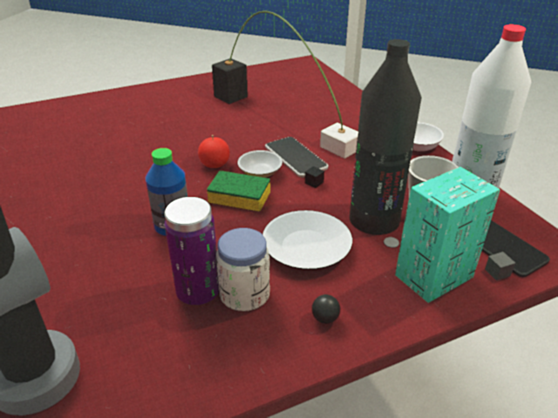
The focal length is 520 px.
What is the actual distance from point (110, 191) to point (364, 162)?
0.482 meters

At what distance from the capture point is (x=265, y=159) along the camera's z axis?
1.055 metres

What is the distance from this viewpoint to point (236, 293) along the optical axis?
719 mm

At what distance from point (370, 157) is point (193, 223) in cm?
29.9

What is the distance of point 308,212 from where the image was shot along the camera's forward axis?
0.898m

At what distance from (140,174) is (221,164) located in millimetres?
161

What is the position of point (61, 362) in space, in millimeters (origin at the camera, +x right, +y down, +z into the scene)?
(-262, 185, 632)

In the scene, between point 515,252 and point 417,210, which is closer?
point 417,210

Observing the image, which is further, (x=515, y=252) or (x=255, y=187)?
(x=255, y=187)

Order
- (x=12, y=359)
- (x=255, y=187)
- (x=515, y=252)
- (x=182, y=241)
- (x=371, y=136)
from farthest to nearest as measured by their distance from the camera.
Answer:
(x=255, y=187) > (x=515, y=252) > (x=371, y=136) > (x=182, y=241) > (x=12, y=359)

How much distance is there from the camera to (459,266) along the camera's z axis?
0.753 meters

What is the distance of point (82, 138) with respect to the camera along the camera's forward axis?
1.149 meters

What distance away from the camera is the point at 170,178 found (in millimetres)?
822

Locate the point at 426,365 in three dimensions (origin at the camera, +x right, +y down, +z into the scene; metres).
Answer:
(0.448, 0.474, 1.590)

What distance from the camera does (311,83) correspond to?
1.388m

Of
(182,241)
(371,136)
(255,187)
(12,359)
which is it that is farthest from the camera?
(255,187)

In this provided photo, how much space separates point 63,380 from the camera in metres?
0.620

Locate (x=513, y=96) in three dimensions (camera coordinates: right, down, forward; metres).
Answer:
(0.359, -0.172, 0.801)

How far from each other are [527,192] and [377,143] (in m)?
1.820

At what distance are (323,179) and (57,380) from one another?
1.898 feet

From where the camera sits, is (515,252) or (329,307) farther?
(515,252)

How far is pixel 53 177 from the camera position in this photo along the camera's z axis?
1023 millimetres

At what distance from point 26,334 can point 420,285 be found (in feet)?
1.693
